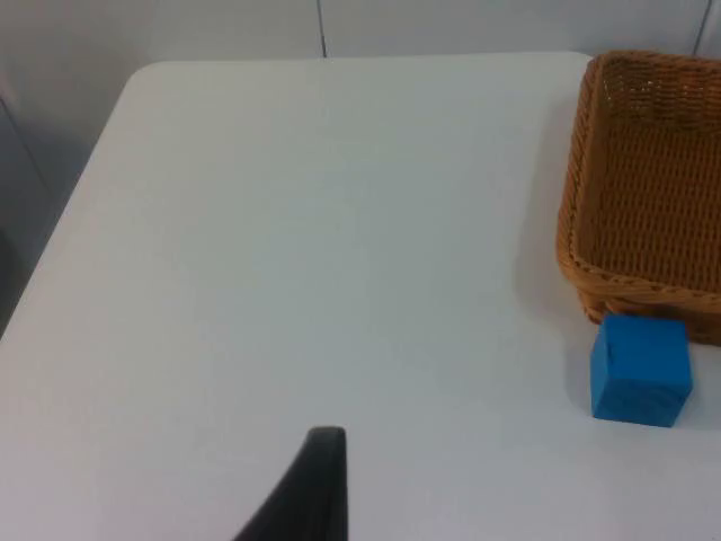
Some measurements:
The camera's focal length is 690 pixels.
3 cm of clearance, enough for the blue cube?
no
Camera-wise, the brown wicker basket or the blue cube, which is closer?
the blue cube
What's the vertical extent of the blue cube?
5 cm
